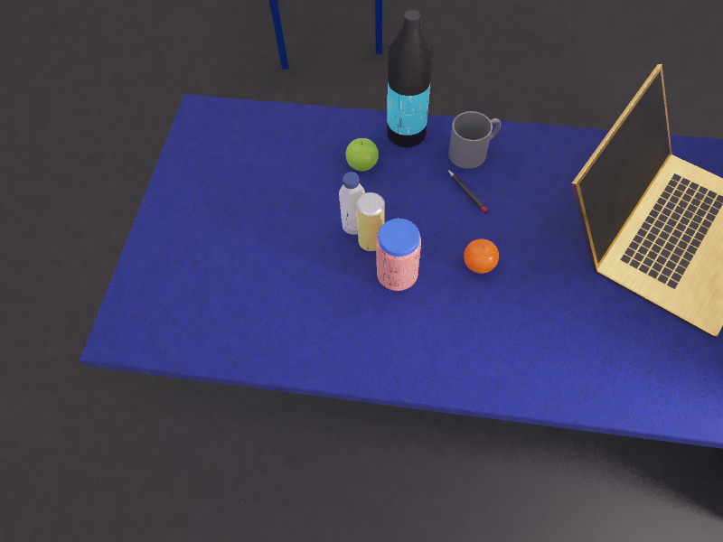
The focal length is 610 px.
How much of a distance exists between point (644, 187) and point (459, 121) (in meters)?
0.405

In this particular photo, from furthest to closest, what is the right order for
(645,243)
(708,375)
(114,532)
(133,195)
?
(133,195) → (114,532) → (645,243) → (708,375)

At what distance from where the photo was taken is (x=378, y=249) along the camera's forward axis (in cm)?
109.9

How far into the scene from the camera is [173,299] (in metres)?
1.195

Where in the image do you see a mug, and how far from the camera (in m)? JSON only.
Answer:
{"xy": [471, 130], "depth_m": 1.344}

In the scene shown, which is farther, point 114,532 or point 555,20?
point 555,20

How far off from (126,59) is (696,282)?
2.239m

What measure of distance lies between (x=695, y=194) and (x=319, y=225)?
2.565 feet

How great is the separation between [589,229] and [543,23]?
1700 millimetres

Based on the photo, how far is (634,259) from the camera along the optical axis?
1195mm

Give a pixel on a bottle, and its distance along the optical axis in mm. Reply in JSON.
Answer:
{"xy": [350, 201], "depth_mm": 1163}

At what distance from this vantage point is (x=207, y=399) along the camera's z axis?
5.754 ft

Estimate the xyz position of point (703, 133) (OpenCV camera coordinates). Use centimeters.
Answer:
(122.6, -49.4, 219.2)

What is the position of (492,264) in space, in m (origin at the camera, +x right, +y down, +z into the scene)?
(0.250, -0.013, 1.163)

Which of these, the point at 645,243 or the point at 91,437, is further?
the point at 91,437

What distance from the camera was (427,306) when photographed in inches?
46.09

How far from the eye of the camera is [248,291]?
3.933 feet

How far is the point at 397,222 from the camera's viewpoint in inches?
43.28

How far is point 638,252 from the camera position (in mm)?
1203

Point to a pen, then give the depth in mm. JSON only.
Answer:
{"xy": [468, 192], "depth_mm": 1289}
